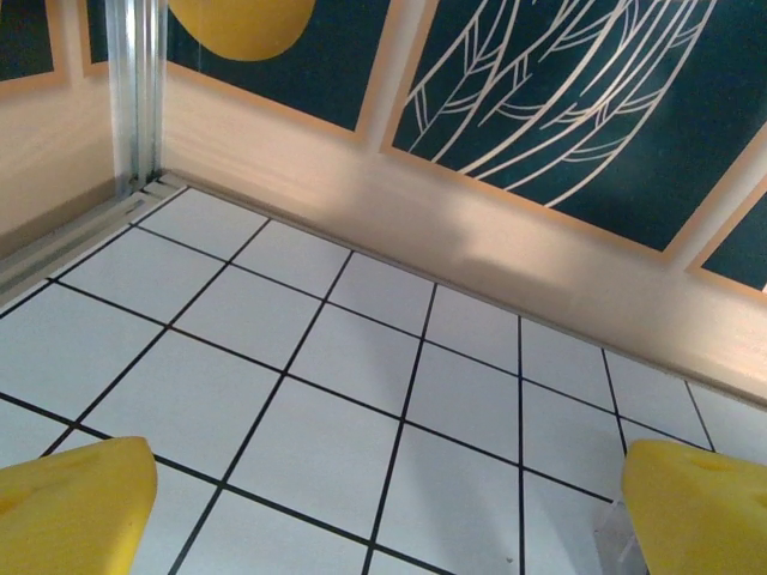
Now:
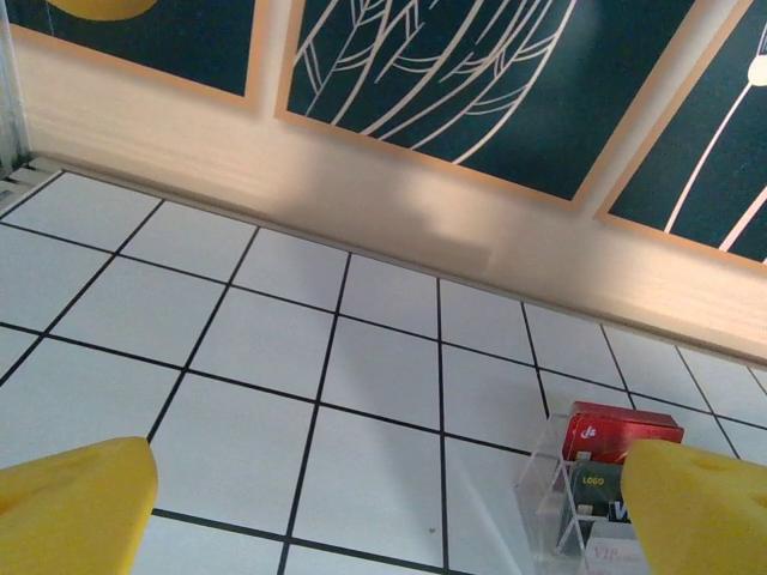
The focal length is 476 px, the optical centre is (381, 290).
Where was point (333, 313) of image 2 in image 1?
[419, 338]
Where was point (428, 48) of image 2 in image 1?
[533, 97]
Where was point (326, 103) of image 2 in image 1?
[429, 142]
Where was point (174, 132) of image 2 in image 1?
[287, 159]
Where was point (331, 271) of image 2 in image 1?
[418, 299]
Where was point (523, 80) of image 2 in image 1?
[623, 132]
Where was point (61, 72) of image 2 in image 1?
[200, 102]
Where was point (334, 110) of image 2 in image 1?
[436, 149]
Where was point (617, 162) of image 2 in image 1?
[716, 217]
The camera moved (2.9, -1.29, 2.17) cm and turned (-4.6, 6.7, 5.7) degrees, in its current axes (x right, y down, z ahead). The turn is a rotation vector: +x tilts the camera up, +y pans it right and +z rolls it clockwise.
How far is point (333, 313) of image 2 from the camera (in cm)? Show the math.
Same point in image 1: (419, 338)
Lens distortion: small
Corrected for the turn = (419, 338) rotated by (4.6, -6.7, -5.7) degrees = (366, 298)
Shift in x = 366 - 333 = 33 px
Pixels from centre = 366 - 381 = -15 px
Depth = (focal length * move right - pixels from centre * move ahead) / shift = (476 * 2.9 - (-15) * 2.17) / 33 = (1380.4 - (-32.55)) / 33 = 1412.95 / 33 = 42.8 cm
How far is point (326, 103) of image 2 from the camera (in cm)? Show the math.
Same point in image 1: (429, 142)
Lens distortion: small
Corrected for the turn = (429, 142) rotated by (4.6, -6.7, -5.7) degrees = (357, 98)
Shift in x = 357 - 326 = 31 px
Pixels from centre = 357 - 381 = -24 px
Depth = (focal length * move right - pixels from centre * move ahead) / shift = (476 * 2.9 - (-24) * 2.17) / 31 = (1380.4 - (-52.08)) / 31 = 1432.48 / 31 = 46.2 cm
